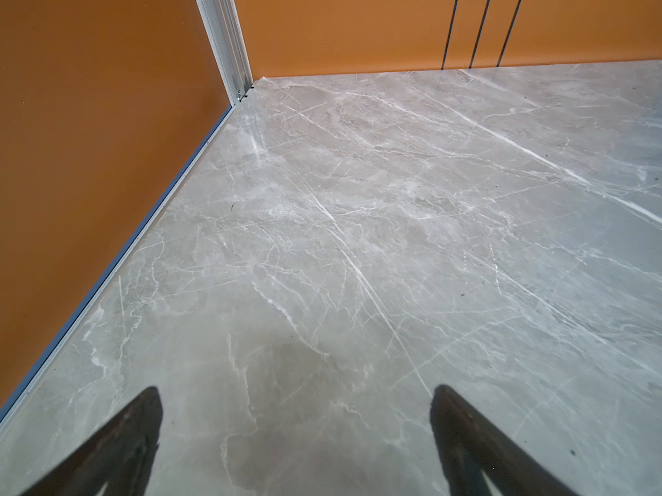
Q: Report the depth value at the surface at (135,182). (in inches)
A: 12 inches.
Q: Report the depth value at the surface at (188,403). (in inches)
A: 7 inches.
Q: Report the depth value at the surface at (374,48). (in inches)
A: 17 inches.
